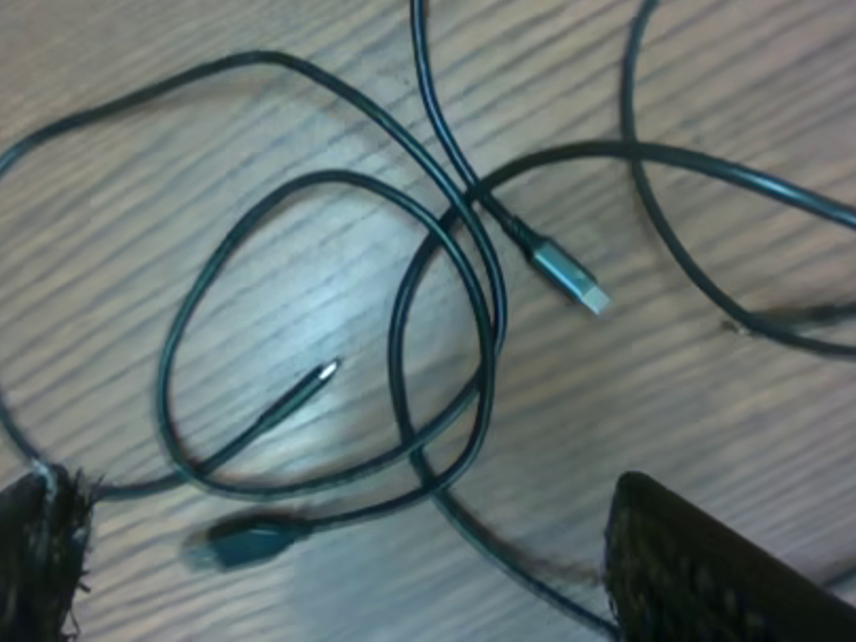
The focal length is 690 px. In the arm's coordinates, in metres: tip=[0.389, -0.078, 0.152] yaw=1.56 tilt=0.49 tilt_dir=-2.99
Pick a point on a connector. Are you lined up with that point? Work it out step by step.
Connector: at (246, 539)
Going straight down, the gripper lands at: (394, 379)
Offset right in the picture ≈ -0.053 m
Offset up in the picture ≈ -0.058 m
Picture right, in the arm's axes = (cos(yaw), sin(yaw)) = (cos(1.56), sin(1.56)) = (0.011, 1.000)
Picture up, in the arm's axes = (-sin(yaw), cos(yaw)) = (-1.000, 0.011)
Move = offset right × picture right + offset up × picture up = -0.053 × (0.011, 1.000) + (-0.058) × (-1.000, 0.011) = (0.057, -0.054) m
New position = tip + move = (0.389, -0.078) + (0.057, -0.054) = (0.446, -0.132) m
Distance to move = √(0.057² + (-0.054)²) = 0.079 m
Lined up (within 0.02 m)? 0.079 ≥ 0.02, so no
